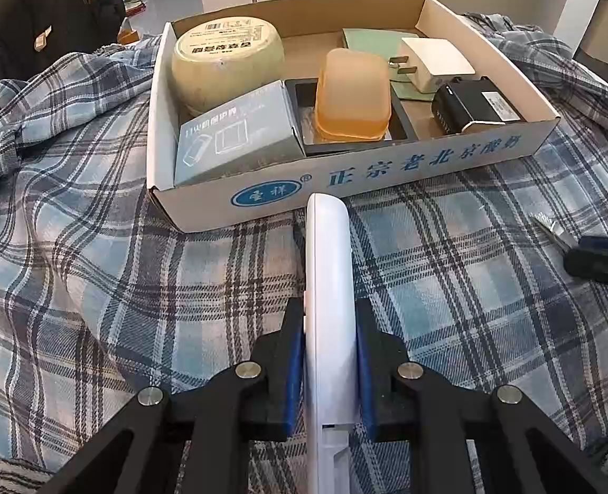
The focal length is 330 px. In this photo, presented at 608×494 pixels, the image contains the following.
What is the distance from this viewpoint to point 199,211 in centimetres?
14.1

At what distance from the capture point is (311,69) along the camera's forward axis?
22.1 centimetres

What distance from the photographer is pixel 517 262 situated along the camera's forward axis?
146 millimetres

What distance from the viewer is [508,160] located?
7.19 inches

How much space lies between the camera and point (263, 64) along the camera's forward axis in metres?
0.165

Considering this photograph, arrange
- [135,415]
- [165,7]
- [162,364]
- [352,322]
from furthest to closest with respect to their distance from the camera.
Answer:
[165,7] → [162,364] → [352,322] → [135,415]

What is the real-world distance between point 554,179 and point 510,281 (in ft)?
0.332

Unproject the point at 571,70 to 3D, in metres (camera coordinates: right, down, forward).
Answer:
(0.262, -0.171, 0.201)

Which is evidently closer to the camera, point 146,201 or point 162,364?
point 162,364

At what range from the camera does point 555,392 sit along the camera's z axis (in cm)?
11.2

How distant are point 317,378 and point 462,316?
8.4cm

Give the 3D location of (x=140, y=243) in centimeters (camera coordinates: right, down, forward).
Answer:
(-8.6, -0.1, 15.6)

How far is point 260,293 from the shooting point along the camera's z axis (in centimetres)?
14.2

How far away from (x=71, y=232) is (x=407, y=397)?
6.80 inches

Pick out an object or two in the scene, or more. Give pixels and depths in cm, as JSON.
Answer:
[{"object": "white remote", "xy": [327, 290], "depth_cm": 10.2}, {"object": "cardboard box", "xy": [382, 180], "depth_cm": 15.9}]

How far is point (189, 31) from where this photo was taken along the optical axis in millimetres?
171

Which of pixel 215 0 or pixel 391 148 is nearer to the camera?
pixel 391 148

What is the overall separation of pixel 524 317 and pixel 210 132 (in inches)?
7.27
